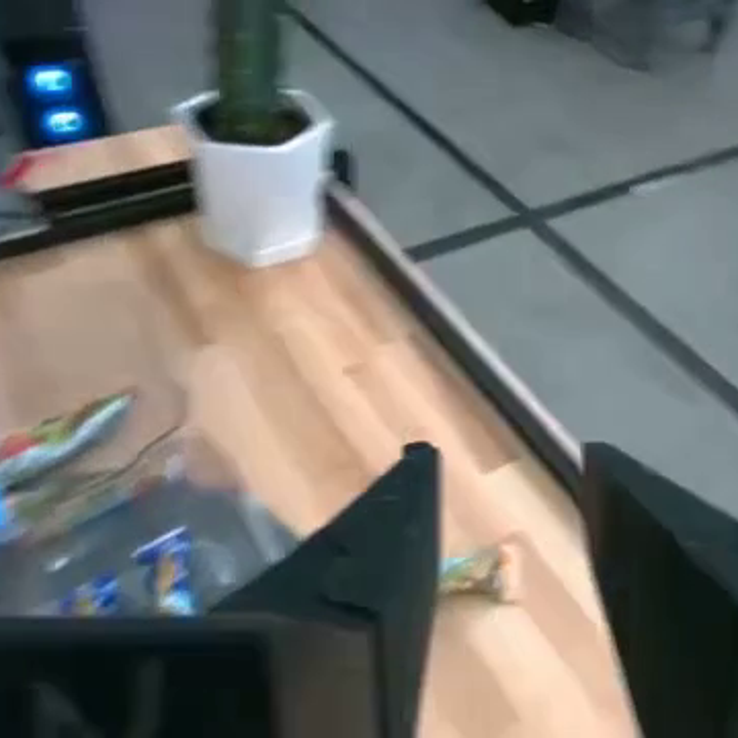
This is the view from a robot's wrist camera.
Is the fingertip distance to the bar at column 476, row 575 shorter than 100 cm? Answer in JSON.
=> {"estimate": true}
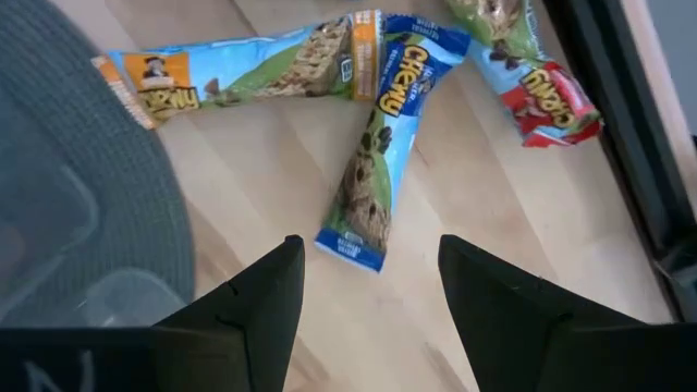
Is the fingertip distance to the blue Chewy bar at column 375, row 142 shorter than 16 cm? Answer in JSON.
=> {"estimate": true}
